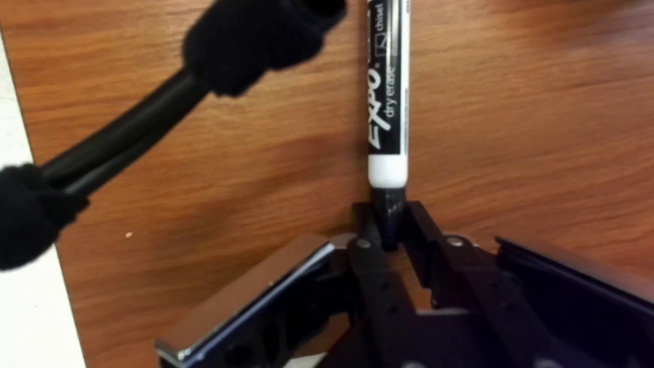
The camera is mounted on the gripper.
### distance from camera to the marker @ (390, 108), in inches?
6.0 in

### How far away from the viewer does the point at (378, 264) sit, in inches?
4.4 in

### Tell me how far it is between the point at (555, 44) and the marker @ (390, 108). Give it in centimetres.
8.9 cm

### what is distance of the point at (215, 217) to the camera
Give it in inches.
6.8 in

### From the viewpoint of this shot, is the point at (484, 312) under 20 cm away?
yes

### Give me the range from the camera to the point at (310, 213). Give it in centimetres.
17.4 cm

